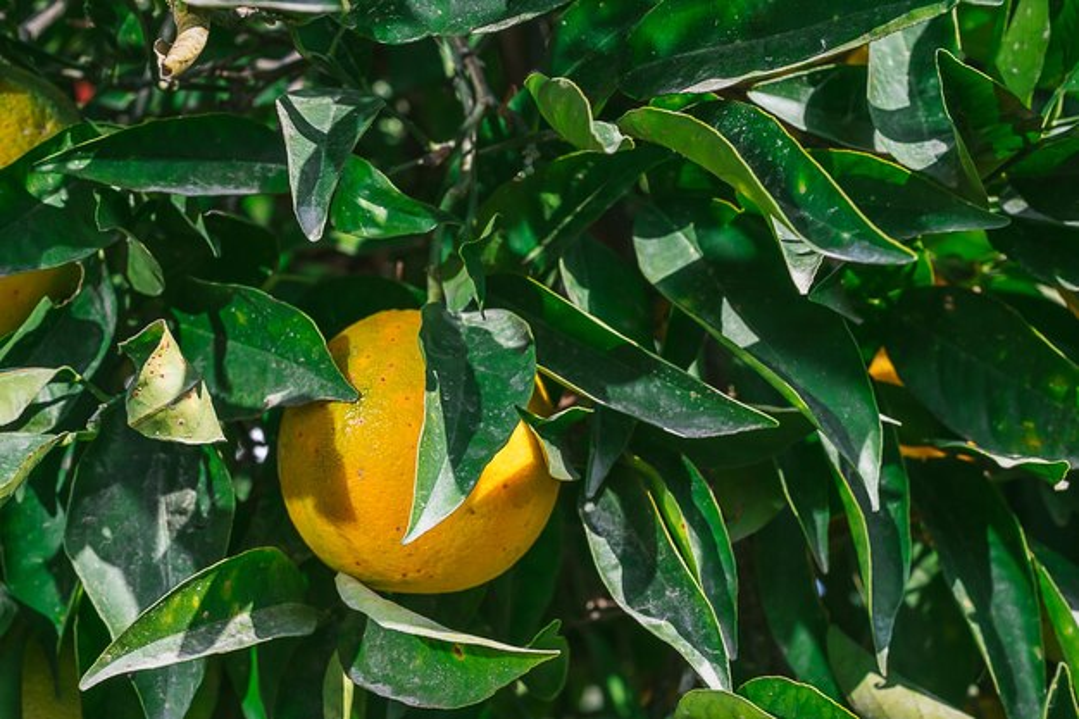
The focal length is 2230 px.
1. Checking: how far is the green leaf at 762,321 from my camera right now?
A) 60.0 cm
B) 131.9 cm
A) 60.0 cm
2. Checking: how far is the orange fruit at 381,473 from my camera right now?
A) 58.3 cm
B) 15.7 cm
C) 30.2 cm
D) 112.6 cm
A) 58.3 cm
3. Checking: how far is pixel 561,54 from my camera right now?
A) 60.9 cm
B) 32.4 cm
A) 60.9 cm
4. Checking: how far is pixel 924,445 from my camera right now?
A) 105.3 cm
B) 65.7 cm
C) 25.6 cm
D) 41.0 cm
B) 65.7 cm
